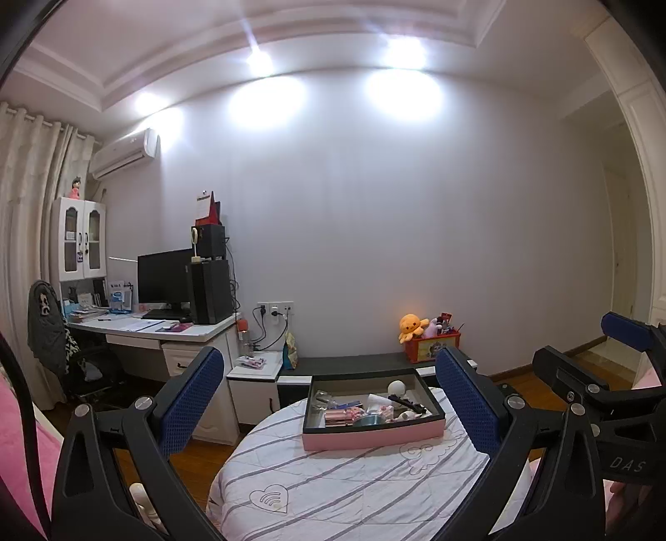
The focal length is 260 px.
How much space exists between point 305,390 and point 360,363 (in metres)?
0.41

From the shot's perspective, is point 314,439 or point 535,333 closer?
point 314,439

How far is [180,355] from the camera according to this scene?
1131mm

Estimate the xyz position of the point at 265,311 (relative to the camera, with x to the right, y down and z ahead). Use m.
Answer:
(-0.402, 0.245, 1.642)

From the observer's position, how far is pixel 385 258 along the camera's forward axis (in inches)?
63.08

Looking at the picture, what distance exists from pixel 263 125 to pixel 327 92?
1.788 ft

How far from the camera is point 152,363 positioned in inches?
70.14

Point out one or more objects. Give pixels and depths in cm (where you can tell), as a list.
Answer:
- chair (50, 333)
- white striped cloth (354, 487): 30.1 cm

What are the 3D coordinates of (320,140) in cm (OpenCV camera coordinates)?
(-4.3, -91.2, 158.8)

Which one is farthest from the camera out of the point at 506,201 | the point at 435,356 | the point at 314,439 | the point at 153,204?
the point at 153,204

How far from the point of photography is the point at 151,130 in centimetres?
151.5

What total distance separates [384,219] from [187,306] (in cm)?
146.2

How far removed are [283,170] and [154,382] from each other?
83.46 inches

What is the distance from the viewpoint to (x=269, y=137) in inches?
63.04

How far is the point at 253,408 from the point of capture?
1.30 meters

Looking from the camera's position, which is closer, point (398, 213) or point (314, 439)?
point (314, 439)

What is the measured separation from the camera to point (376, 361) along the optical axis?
1516 mm

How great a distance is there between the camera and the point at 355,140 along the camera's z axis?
1578 millimetres
